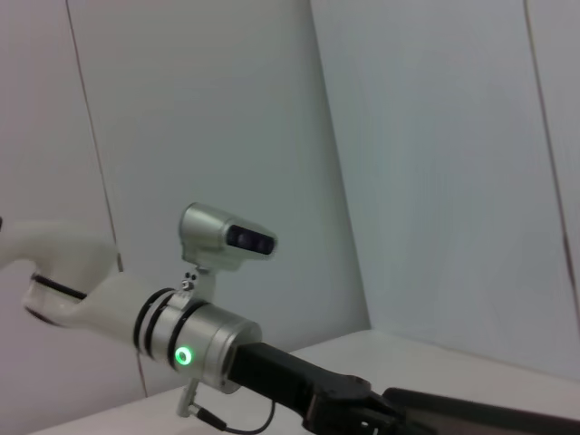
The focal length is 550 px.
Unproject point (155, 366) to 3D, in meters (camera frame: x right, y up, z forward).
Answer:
(-0.203, -0.213, 0.800)

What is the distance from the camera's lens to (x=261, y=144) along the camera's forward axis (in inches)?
33.87

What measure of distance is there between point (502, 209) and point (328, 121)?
1.227 ft

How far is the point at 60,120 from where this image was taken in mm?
748

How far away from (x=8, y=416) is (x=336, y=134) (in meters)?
0.618

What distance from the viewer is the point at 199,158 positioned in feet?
2.698

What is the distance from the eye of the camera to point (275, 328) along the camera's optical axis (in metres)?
0.870

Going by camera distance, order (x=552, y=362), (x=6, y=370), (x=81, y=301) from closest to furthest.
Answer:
(x=81, y=301) → (x=552, y=362) → (x=6, y=370)

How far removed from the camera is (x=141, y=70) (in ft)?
2.591

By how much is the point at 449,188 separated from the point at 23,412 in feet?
2.062

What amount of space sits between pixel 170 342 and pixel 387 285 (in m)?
0.482

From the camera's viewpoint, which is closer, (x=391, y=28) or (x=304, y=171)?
(x=391, y=28)

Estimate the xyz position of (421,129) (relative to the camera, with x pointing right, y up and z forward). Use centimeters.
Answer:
(16.2, 11.6, 70.8)

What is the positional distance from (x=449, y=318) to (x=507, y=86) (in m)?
0.314

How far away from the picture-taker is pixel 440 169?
68.9 cm

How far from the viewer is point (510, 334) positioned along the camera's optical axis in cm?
64.3

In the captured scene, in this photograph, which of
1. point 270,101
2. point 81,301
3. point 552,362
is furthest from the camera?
point 270,101

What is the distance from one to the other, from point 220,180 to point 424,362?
39.2 cm

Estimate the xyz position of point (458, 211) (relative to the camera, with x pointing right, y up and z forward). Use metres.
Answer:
(0.199, 0.010, 0.677)

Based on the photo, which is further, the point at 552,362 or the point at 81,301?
the point at 552,362

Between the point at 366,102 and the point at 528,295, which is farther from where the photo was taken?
the point at 366,102

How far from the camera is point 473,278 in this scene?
2.216 feet

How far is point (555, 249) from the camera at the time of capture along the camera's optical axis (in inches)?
22.11
